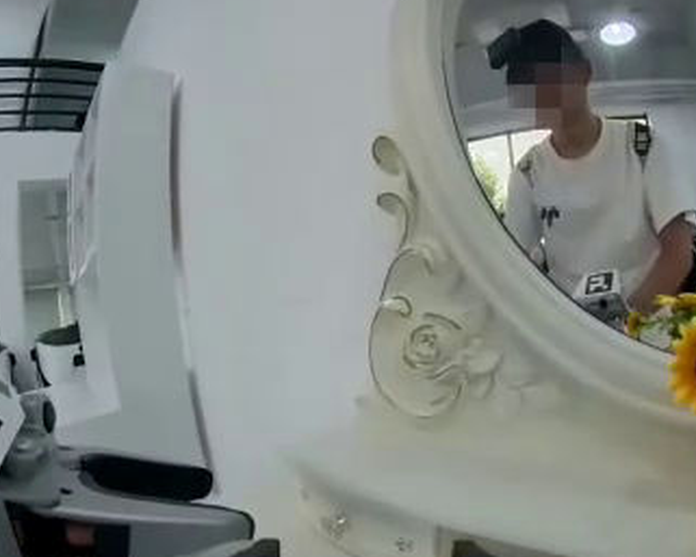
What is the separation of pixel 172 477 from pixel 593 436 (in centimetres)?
34.0

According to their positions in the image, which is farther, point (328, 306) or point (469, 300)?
point (328, 306)

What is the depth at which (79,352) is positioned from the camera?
181.4 cm

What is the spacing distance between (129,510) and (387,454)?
0.757 feet

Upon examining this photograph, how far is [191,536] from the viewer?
10.8 cm

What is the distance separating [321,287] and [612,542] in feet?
1.68

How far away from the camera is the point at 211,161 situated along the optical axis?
0.89 m

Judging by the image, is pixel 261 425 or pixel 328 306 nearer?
pixel 328 306

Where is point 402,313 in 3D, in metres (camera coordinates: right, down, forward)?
(0.058, 0.036, 0.351)

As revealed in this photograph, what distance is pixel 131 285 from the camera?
0.96 meters

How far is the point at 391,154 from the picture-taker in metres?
0.36

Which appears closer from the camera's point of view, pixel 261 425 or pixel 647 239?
pixel 647 239

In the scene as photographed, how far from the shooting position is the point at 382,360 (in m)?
0.36

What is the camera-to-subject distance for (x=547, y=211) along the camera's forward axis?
0.28 metres

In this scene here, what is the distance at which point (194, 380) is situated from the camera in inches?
41.44

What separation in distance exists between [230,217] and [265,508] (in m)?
0.66

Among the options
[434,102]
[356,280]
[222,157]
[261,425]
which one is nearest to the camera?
[434,102]

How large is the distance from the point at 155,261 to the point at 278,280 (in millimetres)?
616

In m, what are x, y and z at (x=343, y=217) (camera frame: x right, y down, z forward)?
(-0.007, -0.095, 0.529)

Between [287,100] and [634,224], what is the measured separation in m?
0.59

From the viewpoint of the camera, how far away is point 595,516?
14.4 centimetres

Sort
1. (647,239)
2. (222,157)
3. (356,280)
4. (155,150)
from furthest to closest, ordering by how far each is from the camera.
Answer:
(155,150)
(222,157)
(356,280)
(647,239)

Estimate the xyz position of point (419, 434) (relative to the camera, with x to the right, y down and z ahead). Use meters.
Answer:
(0.078, 0.164, 0.315)
